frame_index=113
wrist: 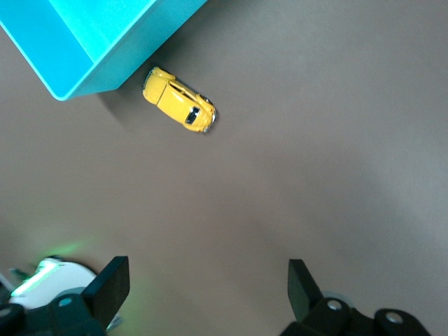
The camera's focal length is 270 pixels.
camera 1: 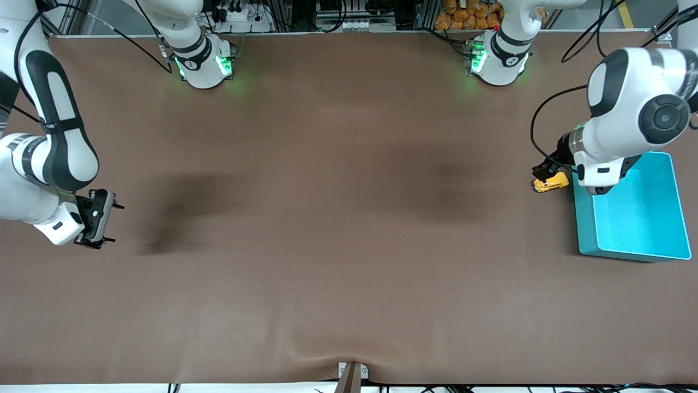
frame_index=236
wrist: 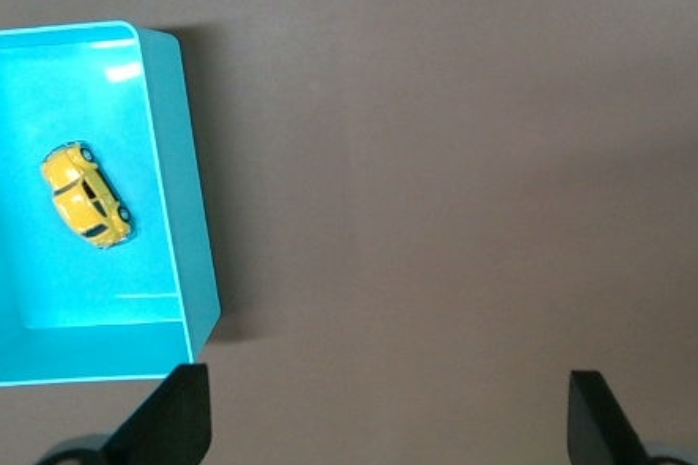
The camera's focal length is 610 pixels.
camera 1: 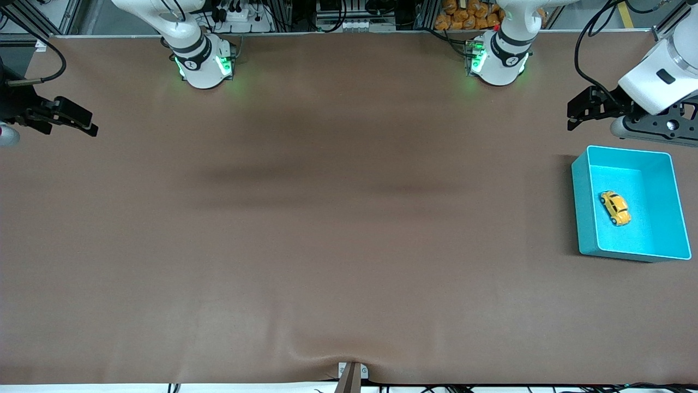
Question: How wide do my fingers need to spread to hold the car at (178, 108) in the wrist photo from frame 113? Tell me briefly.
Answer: About 46 millimetres.

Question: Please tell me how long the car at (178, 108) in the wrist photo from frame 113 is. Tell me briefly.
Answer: Somewhere around 110 millimetres.

